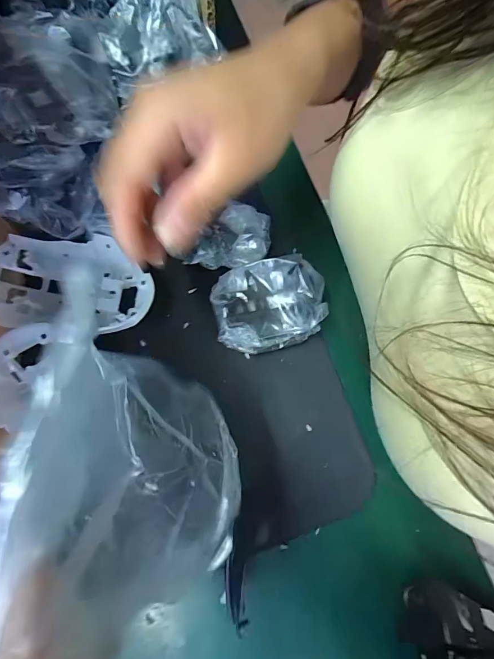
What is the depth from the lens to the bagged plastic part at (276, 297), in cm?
27.3
